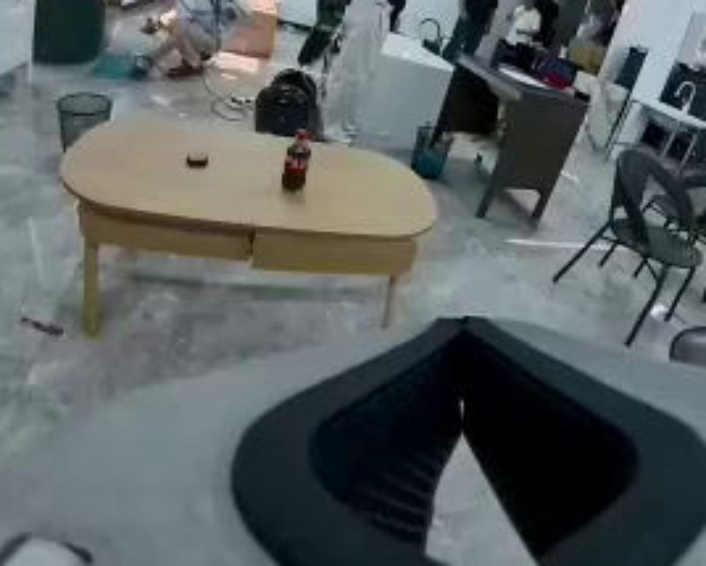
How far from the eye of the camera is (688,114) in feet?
9.150

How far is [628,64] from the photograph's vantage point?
11.364ft

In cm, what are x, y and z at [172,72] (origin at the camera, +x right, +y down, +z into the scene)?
(-149.0, -149.7, 280.7)

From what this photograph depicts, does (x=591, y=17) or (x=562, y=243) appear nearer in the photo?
(x=562, y=243)

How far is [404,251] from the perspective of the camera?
1.056 meters

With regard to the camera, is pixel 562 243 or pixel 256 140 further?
pixel 562 243

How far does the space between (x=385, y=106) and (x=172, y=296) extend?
204.7 cm

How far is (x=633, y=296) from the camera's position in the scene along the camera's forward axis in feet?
5.685

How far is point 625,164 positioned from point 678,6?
336.9cm

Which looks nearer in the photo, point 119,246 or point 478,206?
point 119,246

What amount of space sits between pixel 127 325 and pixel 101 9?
2396 mm

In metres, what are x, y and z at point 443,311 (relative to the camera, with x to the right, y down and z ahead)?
(0.329, 0.116, 1.510)

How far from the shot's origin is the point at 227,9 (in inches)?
98.70

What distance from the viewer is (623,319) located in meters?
1.593

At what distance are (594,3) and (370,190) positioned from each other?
524.4 centimetres

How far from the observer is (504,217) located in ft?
7.090

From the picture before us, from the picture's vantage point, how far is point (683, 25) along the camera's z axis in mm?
2540

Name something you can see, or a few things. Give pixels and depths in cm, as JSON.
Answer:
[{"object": "table", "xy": [219, 188], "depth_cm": 100.0}]
